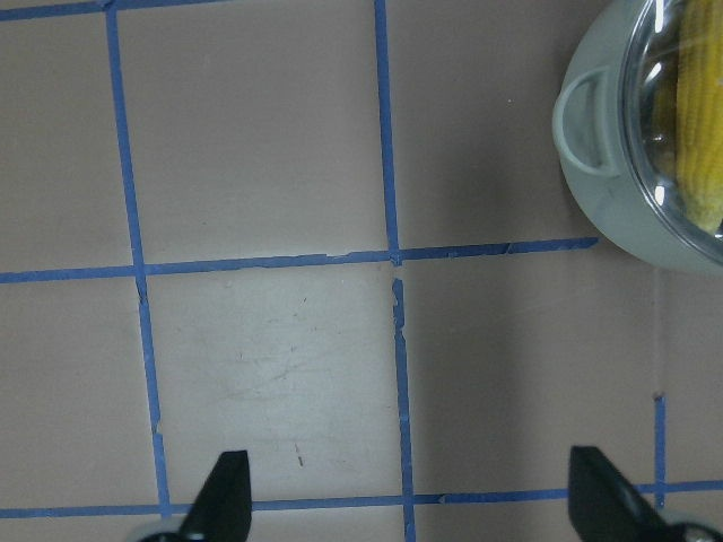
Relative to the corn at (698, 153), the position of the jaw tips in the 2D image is lower.
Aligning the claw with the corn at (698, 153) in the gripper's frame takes 22.9 cm to the right and 11.9 cm up.
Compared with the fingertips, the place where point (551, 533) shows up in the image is lower.
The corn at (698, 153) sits 35.0 cm from the gripper's fingertips.
